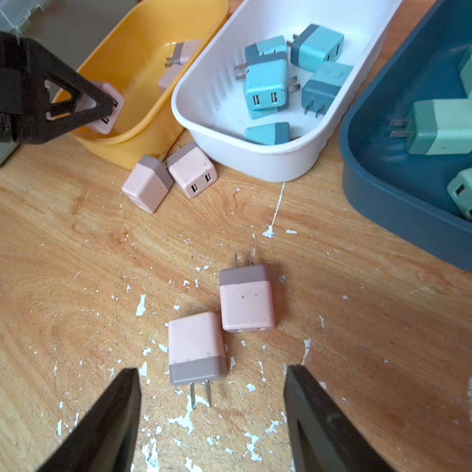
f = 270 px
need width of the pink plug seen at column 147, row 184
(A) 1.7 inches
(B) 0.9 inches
A
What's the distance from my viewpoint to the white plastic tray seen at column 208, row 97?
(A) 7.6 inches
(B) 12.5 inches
B
